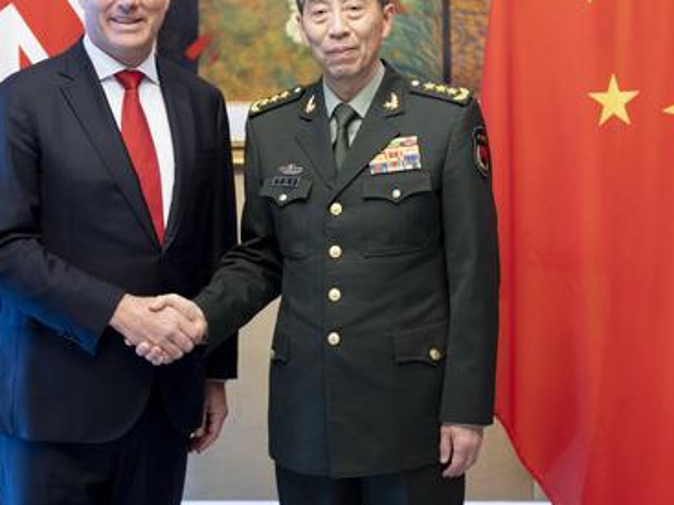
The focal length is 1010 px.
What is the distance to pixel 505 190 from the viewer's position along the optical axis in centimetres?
224

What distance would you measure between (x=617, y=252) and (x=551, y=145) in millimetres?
268

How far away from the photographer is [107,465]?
1.68m

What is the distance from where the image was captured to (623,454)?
2230 millimetres

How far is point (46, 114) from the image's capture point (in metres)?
1.64

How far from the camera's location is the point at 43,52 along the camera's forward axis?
213cm

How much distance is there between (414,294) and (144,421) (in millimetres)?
501

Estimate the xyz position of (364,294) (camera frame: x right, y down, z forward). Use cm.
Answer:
(5, 7, 170)

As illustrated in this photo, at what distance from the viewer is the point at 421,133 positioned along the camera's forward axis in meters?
1.73

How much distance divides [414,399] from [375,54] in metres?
0.59

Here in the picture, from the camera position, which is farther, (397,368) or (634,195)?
(634,195)

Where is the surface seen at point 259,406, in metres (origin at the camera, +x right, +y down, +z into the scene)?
(-0.21, 0.41, 2.72)

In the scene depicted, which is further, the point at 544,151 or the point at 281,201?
the point at 544,151

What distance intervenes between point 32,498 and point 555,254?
3.95ft

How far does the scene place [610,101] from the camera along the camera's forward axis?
2193 mm

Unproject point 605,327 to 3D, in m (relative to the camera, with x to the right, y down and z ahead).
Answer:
(0.57, 0.16, 2.23)

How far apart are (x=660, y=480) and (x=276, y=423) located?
92 cm

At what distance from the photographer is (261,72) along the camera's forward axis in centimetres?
263

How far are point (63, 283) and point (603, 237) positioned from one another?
1.19 meters

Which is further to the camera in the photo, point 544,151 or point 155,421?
point 544,151

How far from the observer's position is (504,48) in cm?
220
